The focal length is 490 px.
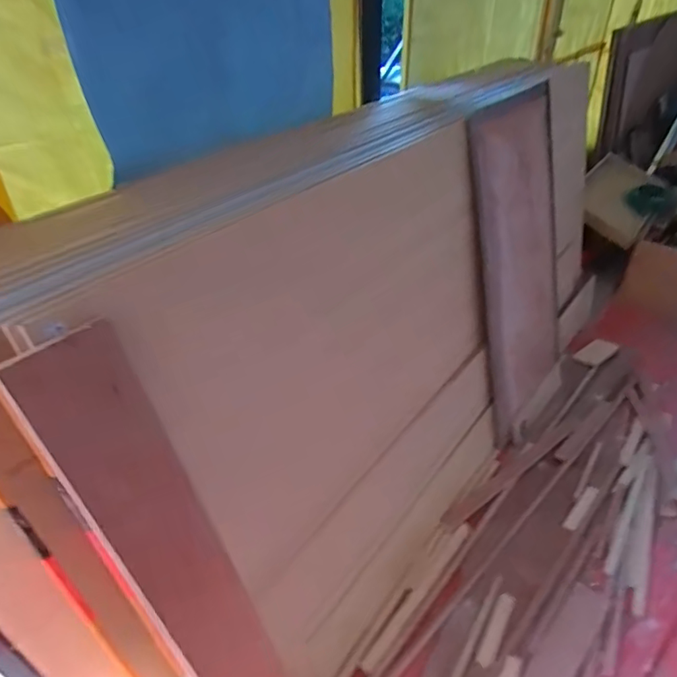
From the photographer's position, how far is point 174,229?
82.6cm

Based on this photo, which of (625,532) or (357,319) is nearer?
(357,319)

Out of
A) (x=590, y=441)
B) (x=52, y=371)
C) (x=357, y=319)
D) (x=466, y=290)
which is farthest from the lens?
(x=590, y=441)

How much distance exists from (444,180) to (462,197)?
0.095 m

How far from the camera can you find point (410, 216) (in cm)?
126.0

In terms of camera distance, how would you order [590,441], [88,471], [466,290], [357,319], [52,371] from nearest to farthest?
[52,371] < [88,471] < [357,319] < [466,290] < [590,441]

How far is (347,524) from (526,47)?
6.762 feet

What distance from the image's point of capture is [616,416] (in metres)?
2.009

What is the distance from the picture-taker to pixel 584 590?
58.14 inches

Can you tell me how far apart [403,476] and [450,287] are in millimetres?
585

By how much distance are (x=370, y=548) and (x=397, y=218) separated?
0.902 meters

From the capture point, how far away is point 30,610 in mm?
813

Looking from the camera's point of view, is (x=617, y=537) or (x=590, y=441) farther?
(x=590, y=441)

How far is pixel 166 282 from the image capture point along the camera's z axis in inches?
29.07

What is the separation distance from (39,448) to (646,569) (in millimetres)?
1699

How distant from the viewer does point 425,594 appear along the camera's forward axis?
1.482 meters

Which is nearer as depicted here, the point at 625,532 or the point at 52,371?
the point at 52,371

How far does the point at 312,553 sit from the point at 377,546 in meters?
0.270

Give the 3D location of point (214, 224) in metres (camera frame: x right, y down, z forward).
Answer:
(-0.223, -0.205, 0.887)

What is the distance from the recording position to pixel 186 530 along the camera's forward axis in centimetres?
80.0

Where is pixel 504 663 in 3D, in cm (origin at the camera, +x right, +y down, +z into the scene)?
(44.9, 87.9, 133.9)

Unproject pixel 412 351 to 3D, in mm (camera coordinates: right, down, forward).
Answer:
(212, 37, 1414)

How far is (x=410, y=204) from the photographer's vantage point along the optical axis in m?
1.248
